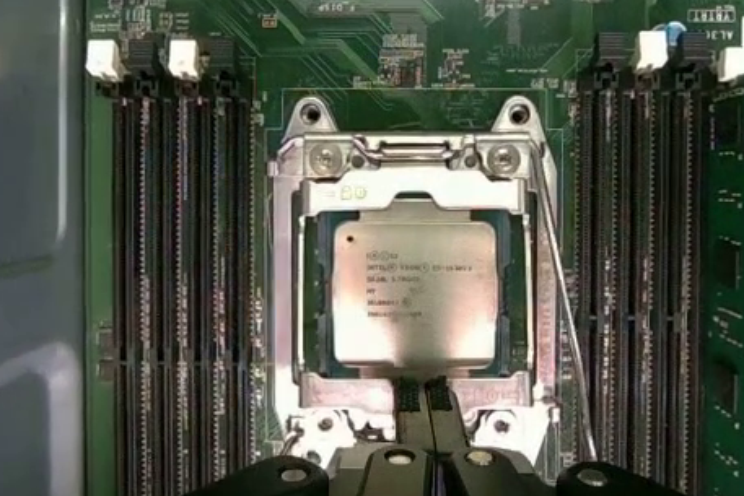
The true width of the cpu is 0.043 m.
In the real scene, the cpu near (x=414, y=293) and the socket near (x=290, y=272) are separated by 0.035 m, point to point.
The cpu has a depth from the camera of 0.168 m.
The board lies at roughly 0.177 m from the camera.
